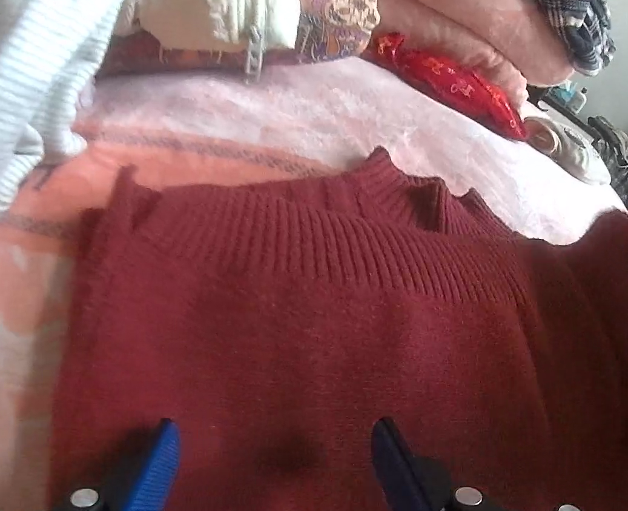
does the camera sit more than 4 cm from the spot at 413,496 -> yes
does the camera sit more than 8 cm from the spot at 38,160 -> yes
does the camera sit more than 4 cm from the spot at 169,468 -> yes
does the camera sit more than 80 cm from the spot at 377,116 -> no
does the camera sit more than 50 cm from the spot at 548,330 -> no
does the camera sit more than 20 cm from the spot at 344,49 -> yes
